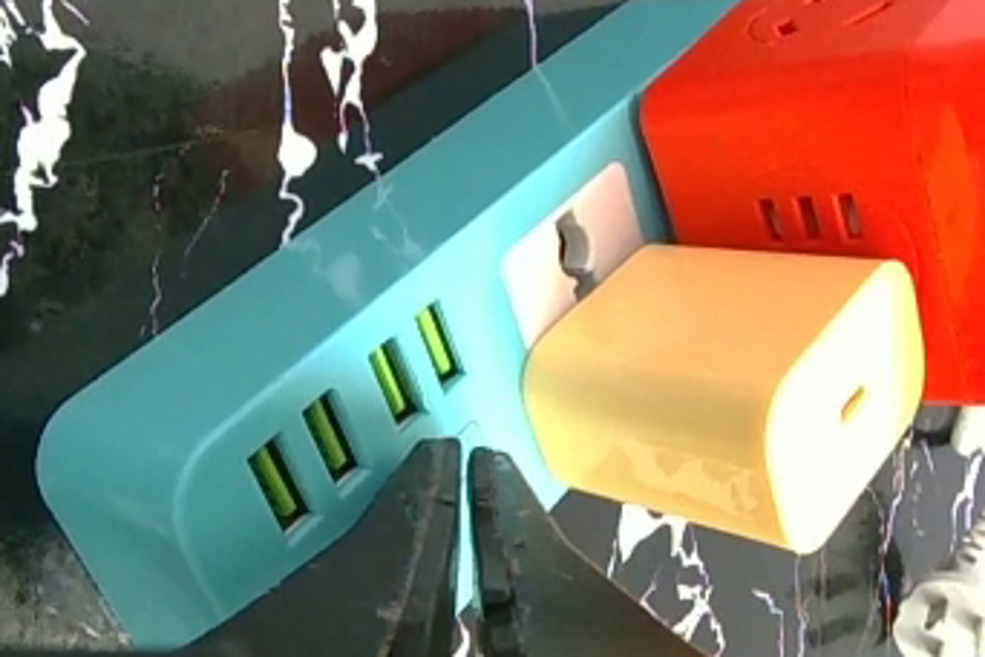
1. If crop_x is updated from the yellow plug's center x to the red cube at x=923, y=105's center x, does the crop move toward the right or left?
Right
2. Suppose the red cube at x=923, y=105 stays put and the yellow plug gets nudged toward it. Seen from the camera, does the yellow plug slide right or left?
Right
